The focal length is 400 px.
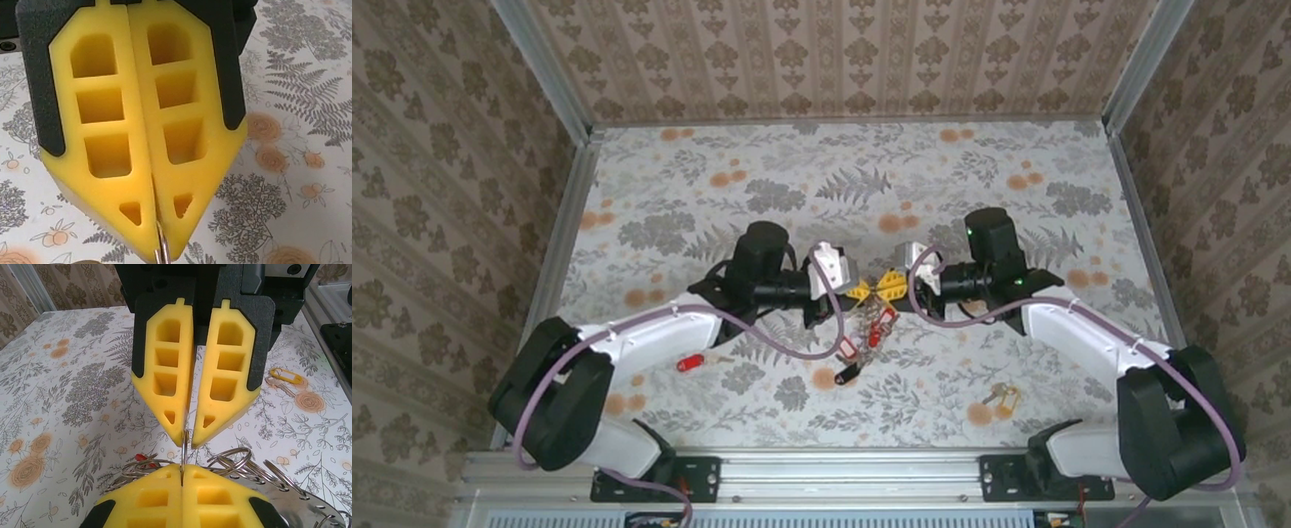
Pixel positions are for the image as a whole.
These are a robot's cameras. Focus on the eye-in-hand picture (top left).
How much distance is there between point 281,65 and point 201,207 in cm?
39.2

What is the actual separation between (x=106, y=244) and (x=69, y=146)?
0.651 feet

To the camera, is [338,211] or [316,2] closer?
[338,211]

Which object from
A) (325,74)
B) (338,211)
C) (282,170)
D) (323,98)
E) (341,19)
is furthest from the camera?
(341,19)

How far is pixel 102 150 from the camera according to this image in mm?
98

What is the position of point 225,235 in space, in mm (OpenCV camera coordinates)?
(36, 76, 292)

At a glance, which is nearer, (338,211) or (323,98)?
(338,211)

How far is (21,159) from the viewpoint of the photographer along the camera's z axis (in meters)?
0.320

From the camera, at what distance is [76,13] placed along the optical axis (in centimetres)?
9.5

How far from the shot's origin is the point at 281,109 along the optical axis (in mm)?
405

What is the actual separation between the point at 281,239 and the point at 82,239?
5.72 inches

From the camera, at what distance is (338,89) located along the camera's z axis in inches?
17.38

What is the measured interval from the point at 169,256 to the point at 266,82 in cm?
36.5

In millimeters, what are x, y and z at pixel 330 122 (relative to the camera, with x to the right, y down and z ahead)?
(152, -9, 400)

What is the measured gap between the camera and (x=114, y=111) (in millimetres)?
100

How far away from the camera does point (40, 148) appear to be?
92 millimetres

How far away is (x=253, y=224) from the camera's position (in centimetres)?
30.3
